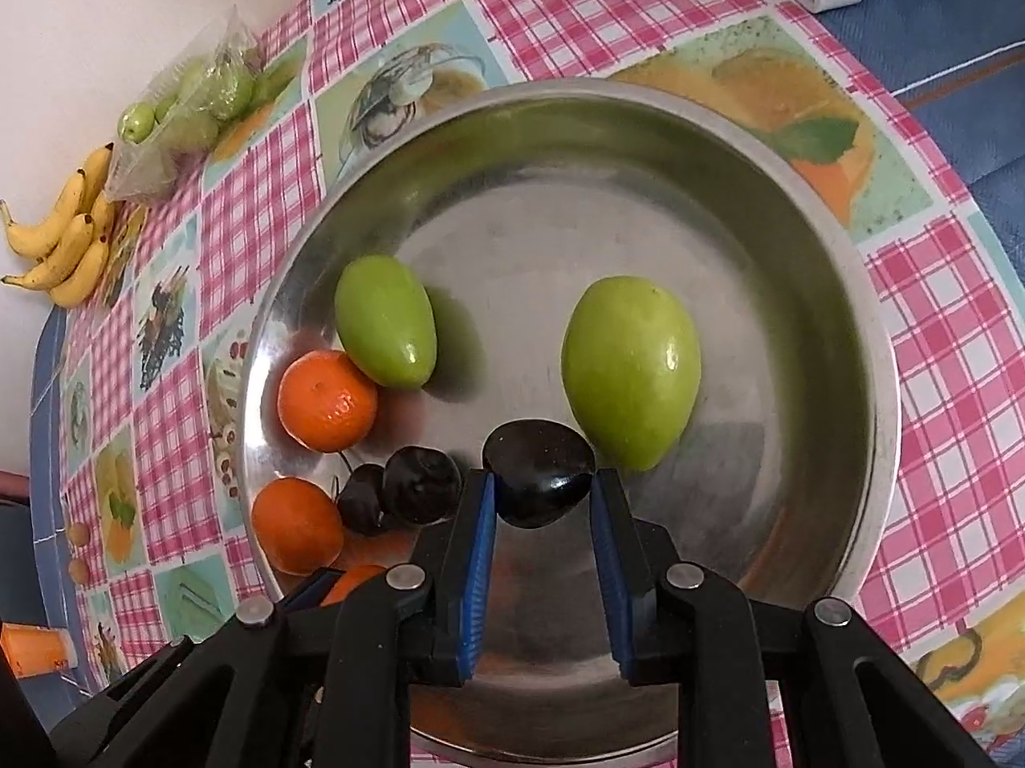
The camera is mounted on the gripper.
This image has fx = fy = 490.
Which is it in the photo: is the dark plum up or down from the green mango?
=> down
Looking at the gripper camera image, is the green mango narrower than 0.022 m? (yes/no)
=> No
